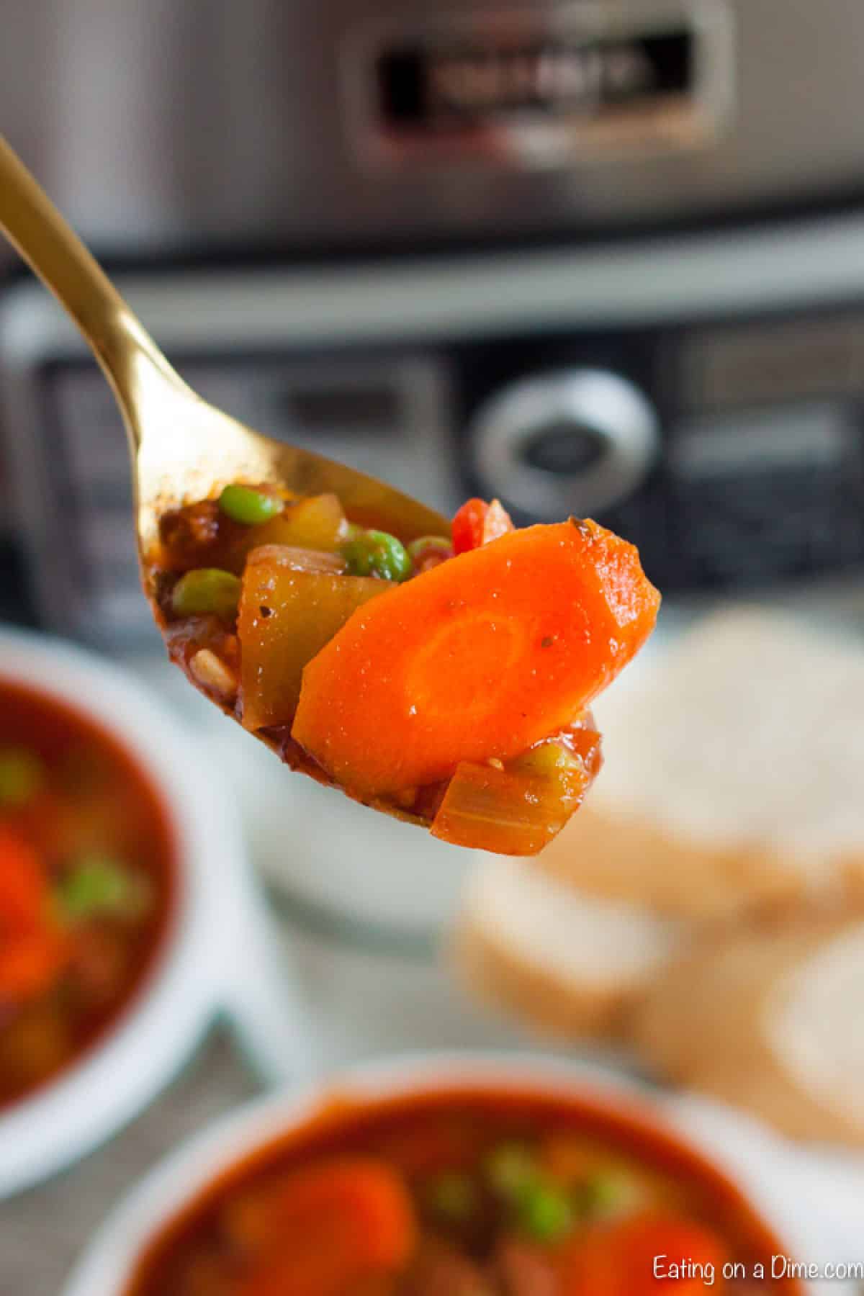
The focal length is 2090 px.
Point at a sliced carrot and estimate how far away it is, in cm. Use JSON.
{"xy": [474, 657], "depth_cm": 25.3}
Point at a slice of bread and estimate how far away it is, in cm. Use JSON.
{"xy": [557, 950], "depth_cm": 44.5}
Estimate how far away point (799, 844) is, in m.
0.434
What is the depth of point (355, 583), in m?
0.259
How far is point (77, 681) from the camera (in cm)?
43.6
